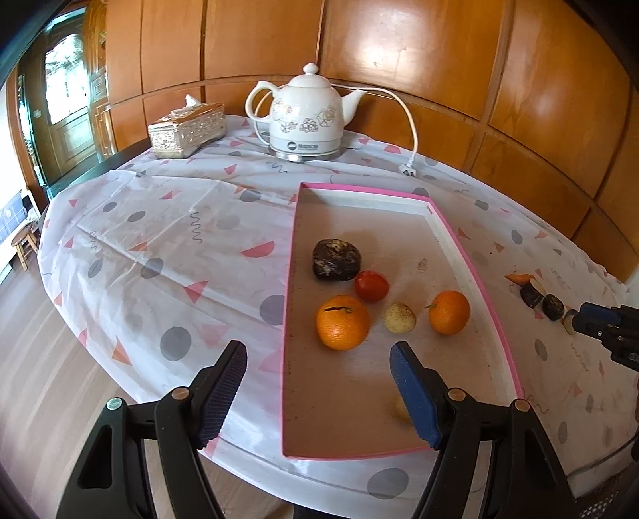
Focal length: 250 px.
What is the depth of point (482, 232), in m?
0.35
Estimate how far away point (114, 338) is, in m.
0.18
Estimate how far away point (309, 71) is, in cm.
34.0
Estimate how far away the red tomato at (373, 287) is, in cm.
22.1
